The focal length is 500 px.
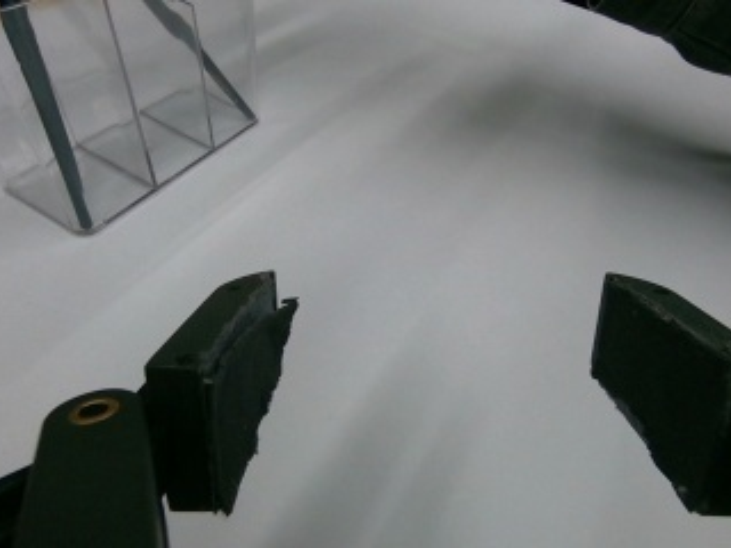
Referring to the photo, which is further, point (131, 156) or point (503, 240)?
point (503, 240)

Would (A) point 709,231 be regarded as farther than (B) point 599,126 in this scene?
No

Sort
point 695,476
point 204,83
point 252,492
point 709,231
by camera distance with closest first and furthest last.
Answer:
point 695,476 < point 252,492 < point 204,83 < point 709,231

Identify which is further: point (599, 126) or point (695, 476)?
point (599, 126)

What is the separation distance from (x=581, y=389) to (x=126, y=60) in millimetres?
237

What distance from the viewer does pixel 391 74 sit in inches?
14.27

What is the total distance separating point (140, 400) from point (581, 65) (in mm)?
446

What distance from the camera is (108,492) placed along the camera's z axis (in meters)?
0.055

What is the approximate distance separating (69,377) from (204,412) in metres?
0.153

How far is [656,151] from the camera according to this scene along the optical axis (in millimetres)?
339

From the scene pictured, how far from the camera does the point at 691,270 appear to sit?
267 millimetres

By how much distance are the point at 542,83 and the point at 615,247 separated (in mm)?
174

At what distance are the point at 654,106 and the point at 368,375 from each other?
33.8 centimetres

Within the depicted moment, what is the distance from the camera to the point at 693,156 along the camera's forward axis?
34.2 cm

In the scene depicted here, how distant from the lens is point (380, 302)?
0.230 m

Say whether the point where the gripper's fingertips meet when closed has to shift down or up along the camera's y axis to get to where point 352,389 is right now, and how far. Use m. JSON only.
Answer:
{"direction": "down", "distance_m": 0.039}

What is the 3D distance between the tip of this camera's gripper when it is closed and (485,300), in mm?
132

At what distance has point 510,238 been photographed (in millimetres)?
267

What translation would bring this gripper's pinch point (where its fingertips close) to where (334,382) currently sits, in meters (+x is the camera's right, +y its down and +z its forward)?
(-0.029, 0.036, 0.090)

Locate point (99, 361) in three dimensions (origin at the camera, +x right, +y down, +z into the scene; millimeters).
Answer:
(-103, 34, 198)

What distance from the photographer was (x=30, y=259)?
0.740ft

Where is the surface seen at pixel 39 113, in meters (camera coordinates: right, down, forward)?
(-0.121, -0.060, 0.191)

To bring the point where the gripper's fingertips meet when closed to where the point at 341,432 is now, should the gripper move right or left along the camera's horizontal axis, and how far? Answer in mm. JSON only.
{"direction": "left", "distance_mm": 25}

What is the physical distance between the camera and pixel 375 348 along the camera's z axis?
215mm

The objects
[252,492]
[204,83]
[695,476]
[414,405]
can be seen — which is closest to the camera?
[695,476]

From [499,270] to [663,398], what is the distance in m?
0.176

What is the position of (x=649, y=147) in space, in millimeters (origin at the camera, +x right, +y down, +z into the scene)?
(204, -91, 342)
